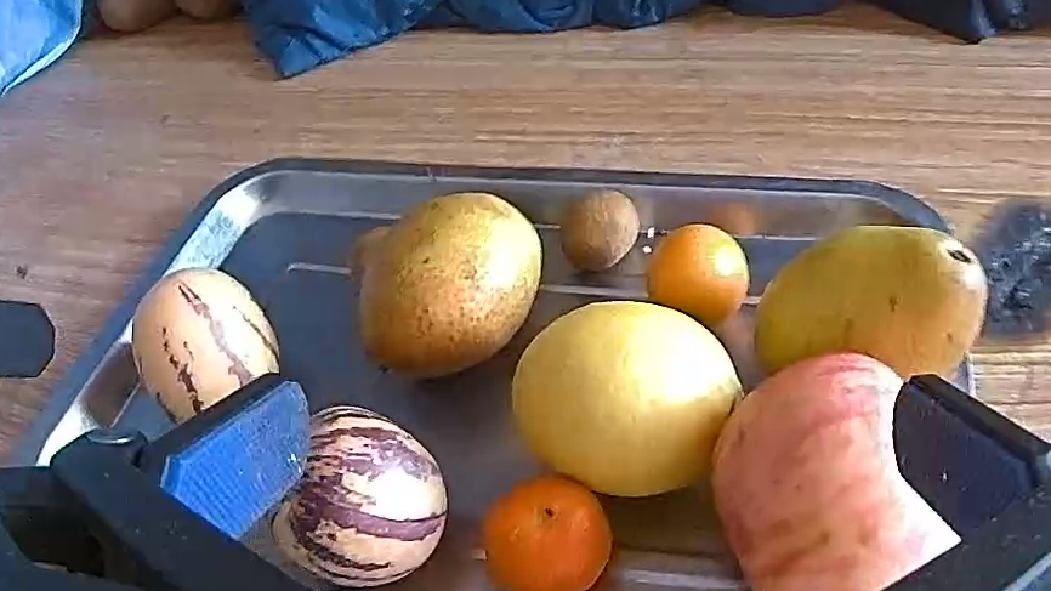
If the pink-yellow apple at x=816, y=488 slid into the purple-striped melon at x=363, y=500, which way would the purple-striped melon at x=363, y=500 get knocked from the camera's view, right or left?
left
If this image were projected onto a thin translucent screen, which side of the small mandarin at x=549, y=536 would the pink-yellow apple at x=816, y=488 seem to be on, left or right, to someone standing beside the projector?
right
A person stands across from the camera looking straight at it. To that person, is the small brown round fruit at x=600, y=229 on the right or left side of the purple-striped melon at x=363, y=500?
left
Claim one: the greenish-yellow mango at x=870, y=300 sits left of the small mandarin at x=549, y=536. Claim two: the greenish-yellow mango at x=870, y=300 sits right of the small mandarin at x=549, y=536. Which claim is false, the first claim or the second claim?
the first claim
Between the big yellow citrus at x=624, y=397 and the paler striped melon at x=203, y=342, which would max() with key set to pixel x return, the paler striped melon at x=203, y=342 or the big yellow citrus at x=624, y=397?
the big yellow citrus
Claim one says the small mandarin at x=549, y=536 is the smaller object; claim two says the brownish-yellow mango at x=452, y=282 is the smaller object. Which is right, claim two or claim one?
claim one
